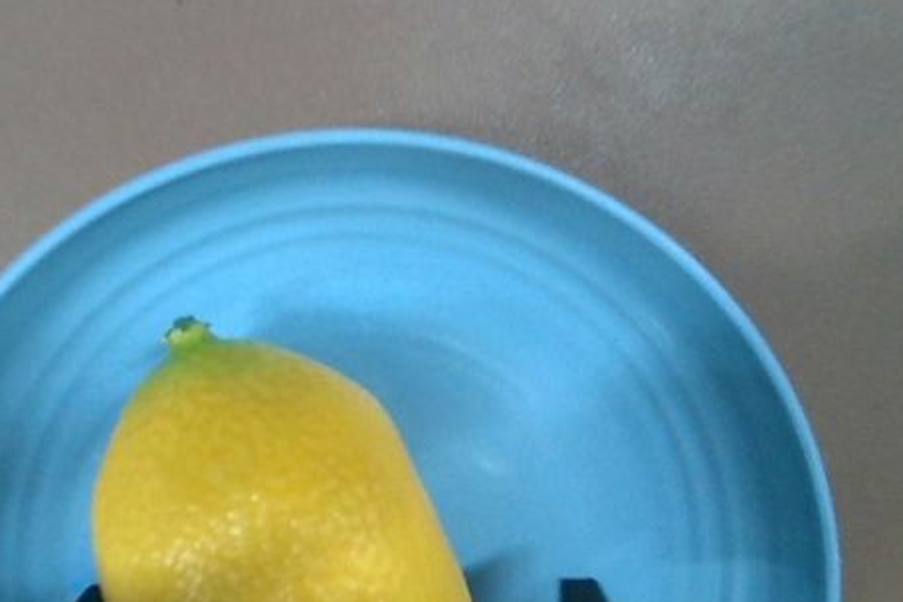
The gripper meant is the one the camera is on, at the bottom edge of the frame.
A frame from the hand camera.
1. So is the blue plate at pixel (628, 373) left of the fingers, or right of them? Format: JSON
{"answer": "right"}
2. Where along the depth axis is the blue plate, counting from the camera, in cm? Format: JSON
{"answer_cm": 15.5}
3. In the end effector frame, what up/down move lines me up with the yellow lemon, in cm? Format: JSON Count down as positive.
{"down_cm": -2.9}
4. Tell me the sideways offset of the yellow lemon relative to the end effector. I need it in cm. Format: JSON Use signs: + is right.
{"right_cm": -0.7}
